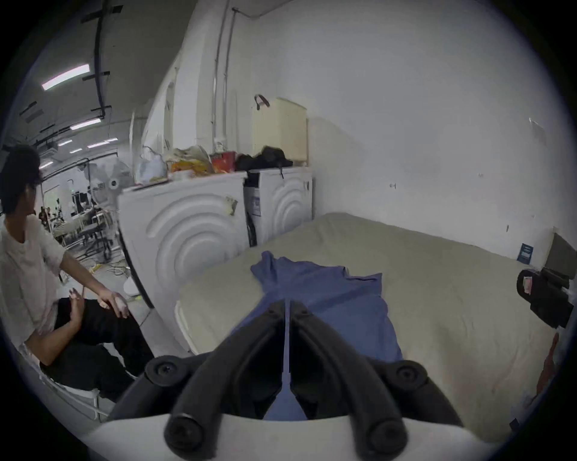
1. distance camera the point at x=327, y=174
129.1 centimetres
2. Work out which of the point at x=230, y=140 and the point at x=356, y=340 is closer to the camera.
the point at x=356, y=340
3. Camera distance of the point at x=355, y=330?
34.7 centimetres
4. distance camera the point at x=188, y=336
35.2 centimetres
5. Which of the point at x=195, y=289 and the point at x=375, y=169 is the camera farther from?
the point at x=375, y=169
